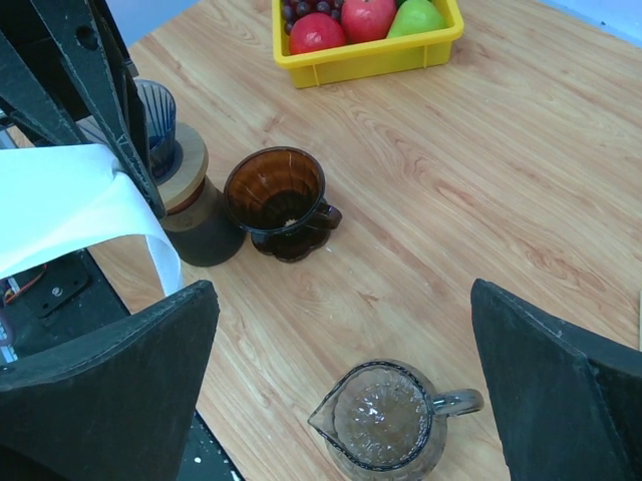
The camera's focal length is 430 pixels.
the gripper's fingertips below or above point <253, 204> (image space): below
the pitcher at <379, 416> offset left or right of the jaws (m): right by 0.03
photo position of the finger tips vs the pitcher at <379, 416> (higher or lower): higher
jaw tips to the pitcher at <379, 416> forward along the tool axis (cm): 2
